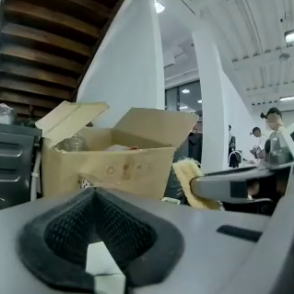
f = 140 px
1. How far does the camera sit from point (152,57) (centimetres)? Use a full sentence.
The camera depth at point (152,57) is 100.7 cm.
2. Depth ordering question: point (139,17) in front of point (187,128) relative to the camera? (yes/no)
No.
3. Does point (22,29) fall at a range of less than 200 cm from the camera? (yes/no)
Yes.
4. Give me the range from the camera to point (129,79). (Unit: centimetres) Use a full sentence.
The z-distance from the camera to point (129,79) is 119.5 cm.
5. Can you tell me whether point (148,16) or point (179,134) is closer to the camera? Use a full sentence.
Out of point (148,16) and point (179,134), closest to the camera is point (179,134).
